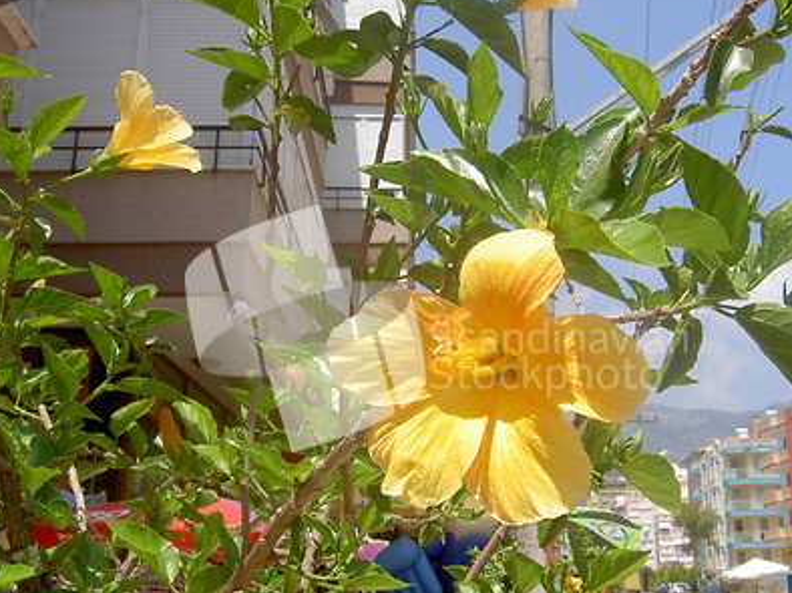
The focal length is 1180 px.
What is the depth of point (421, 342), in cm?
43.8
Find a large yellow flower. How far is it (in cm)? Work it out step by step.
Position in the image: (489, 384)
Opposite edges: (336, 376), (646, 392)
Size in the image = sqrt((646 - 336)^2 + (392 - 376)^2) = 310 px
Real size: about 11.2 cm
Depth = focal length * real size / size in the image = 1180 * 11.2 / 310 = 42.6 cm
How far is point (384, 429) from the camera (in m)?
0.432
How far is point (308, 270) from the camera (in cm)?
55.7
